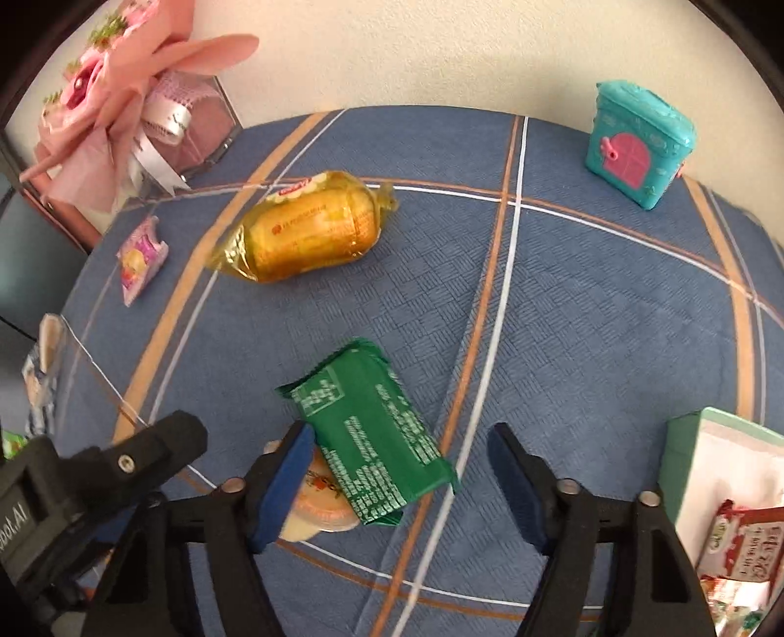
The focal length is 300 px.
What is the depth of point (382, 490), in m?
0.102
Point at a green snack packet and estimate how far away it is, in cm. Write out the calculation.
Location: (379, 450)
Endpoints: (327, 462), (413, 407)
Apparent span = √((413 − 327)² + (462 − 407)²) = 102 px
True span ≈ 4.0 cm
Depth = focal length × true span ÷ apparent span = 300 × 4.0 ÷ 102 = 11.8 cm
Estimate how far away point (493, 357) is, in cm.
13.9
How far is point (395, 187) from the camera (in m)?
0.191
